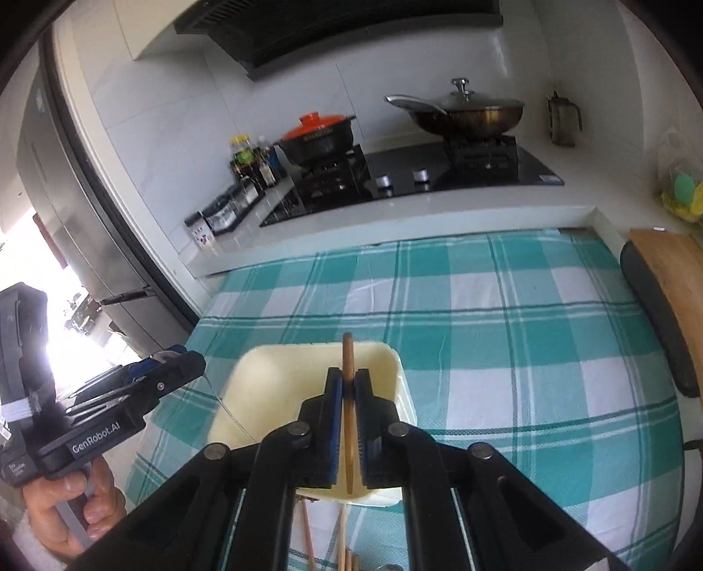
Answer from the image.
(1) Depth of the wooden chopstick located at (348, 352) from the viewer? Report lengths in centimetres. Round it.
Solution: 13 cm
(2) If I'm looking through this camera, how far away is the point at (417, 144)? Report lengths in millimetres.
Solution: 796 mm
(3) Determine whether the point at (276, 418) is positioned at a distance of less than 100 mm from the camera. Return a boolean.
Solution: false
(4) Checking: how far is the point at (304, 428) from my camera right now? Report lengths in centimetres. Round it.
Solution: 8 cm
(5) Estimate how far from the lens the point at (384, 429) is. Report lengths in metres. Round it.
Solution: 0.08 m
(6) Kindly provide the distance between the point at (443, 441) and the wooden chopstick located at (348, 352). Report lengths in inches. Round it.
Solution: 8 in
